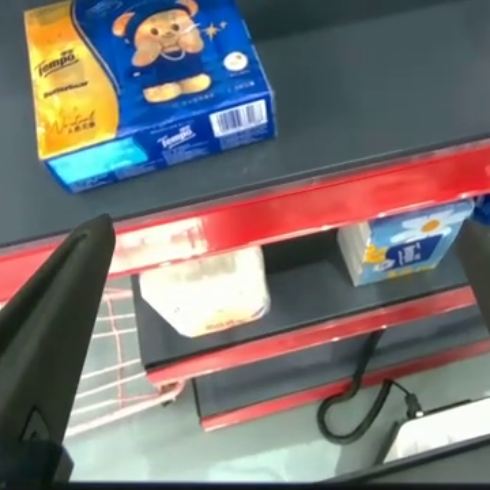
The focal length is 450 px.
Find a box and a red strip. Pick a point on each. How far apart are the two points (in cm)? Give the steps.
Box: pixel (151, 90), depth ≈ 29.8 cm
Red strip: pixel (414, 366), depth ≈ 108.9 cm
Gap in the image plane ≈ 61.4 cm
Depth gap = 108.9 - 29.8 = 79.1 cm
Total distance = √(gap in the image plane² + depth gap²) = √(61.4² + 79.1²) = 100.1 cm
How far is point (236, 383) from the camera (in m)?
1.070
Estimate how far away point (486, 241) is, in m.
0.111
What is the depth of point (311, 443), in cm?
113.5
